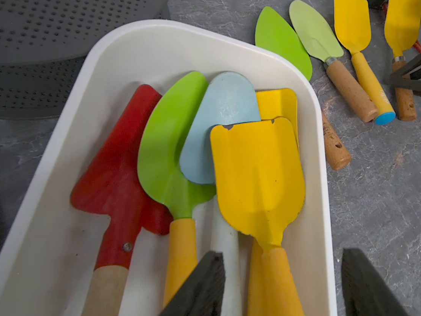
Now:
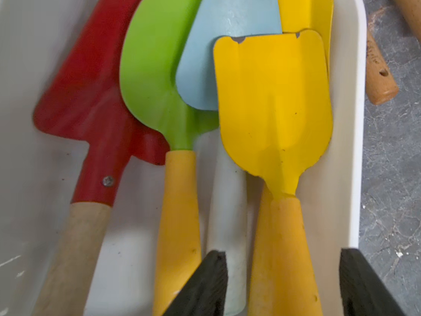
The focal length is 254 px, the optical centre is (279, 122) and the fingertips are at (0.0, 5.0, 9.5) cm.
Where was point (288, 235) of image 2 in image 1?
[278, 278]
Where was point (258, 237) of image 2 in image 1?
[252, 292]
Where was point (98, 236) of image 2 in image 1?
[119, 295]
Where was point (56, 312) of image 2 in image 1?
out of view
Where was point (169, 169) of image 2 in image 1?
[174, 235]
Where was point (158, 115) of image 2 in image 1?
[165, 191]
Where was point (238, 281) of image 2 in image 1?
out of view
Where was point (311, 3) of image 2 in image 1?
[281, 99]
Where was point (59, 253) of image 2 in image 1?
[88, 312]
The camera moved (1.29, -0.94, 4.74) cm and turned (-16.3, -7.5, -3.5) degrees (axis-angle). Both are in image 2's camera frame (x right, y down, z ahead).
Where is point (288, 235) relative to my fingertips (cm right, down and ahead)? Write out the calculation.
In image 1: (278, 278)
Lens distortion: small, but non-square pixels can throw off triangulation
Depth ≈ 12.9 cm
Right of the camera ≈ 0.5 cm
Down from the camera ≈ 5.4 cm
Offset = (right, down, depth) - fingertips = (0.5, 5.4, 12.9) - (0.0, 5.0, 9.5) = (0.5, 0.4, 3.4) cm
Between the fingers? no
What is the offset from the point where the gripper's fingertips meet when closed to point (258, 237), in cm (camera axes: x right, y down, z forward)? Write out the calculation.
In image 1: (252, 292)
Lens distortion: small, but non-square pixels can throw off triangulation
Depth ≈ 15.7 cm
Right of the camera ≈ -1.3 cm
Down from the camera ≈ 6.7 cm
Offset = (right, down, depth) - fingertips = (-1.3, 6.7, 15.7) - (0.0, 5.0, 9.5) = (-1.3, 1.7, 6.2) cm
Between the fingers? no
